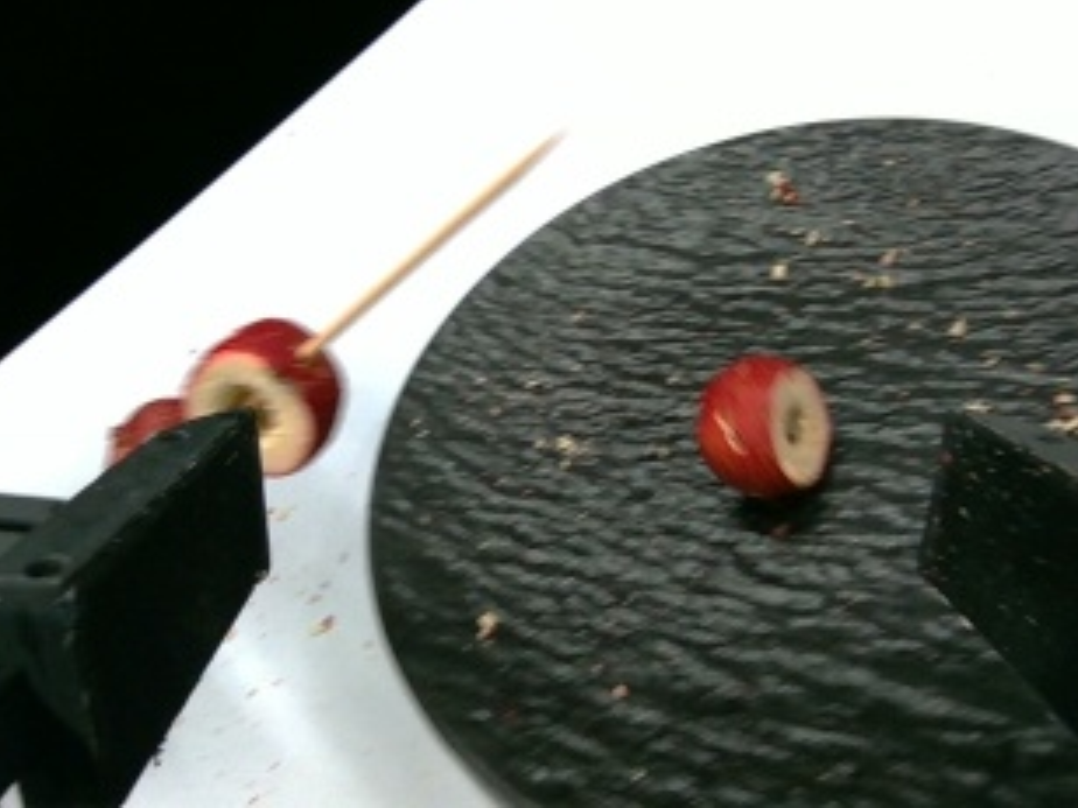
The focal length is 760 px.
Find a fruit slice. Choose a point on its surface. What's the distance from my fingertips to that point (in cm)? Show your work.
Where the fingertips would meet: pixel (590, 432), depth ~ 11.2 cm
Fruit slice: pixel (764, 414), depth ~ 15.9 cm
Forward = object depth - fingertip depth = 15.9 - 11.2 = 4.7 cm
Right of the fingertips ~ 4.0 cm
Down from the fingertips ~ -0.1 cm
Distance = sqrt(forward**2 + right**2 + down**2) = sqrt(4.7**2 + 4.0**2 + (-0.1)**2) = 6.2 cm
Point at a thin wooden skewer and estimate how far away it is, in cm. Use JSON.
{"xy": [530, 159], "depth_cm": 33.9}
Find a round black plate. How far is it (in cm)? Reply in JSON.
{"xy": [673, 645], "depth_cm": 16.2}
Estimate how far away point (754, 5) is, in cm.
34.1
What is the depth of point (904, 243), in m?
0.202
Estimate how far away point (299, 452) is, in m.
0.147
